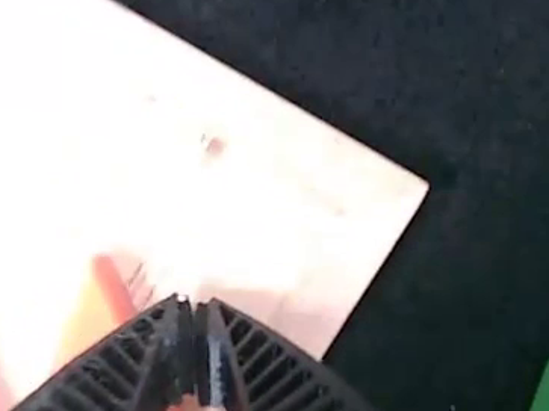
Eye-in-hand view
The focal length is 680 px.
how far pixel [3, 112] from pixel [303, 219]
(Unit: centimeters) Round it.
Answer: 5
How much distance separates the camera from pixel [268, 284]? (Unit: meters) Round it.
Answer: 0.12
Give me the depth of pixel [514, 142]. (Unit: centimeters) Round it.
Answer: 12
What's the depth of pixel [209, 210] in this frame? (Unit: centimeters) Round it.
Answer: 12
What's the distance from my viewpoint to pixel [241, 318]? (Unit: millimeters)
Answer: 118
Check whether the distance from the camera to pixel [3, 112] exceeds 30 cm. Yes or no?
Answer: no
